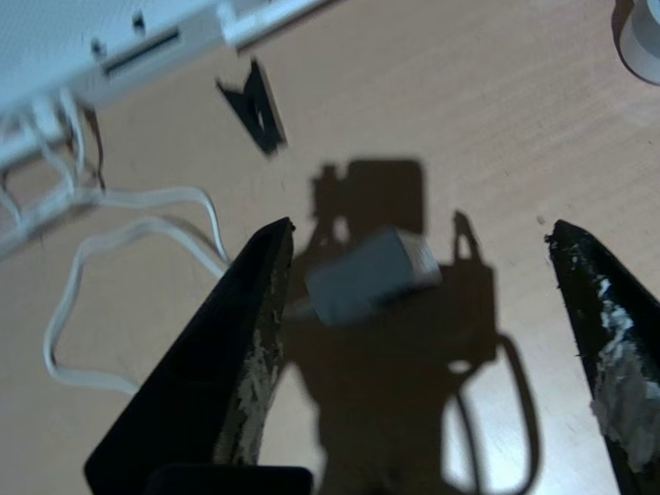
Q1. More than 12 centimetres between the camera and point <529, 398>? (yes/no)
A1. yes

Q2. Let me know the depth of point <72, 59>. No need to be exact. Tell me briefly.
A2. From the viewpoint of this photo, point <72, 59> is 35 centimetres away.

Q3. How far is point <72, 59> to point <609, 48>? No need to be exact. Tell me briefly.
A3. Going straight from point <72, 59> to point <609, 48> covers 36 centimetres.

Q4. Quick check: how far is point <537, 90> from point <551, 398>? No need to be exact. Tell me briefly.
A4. In the real scene, point <537, 90> and point <551, 398> are separated by 19 centimetres, point to point.

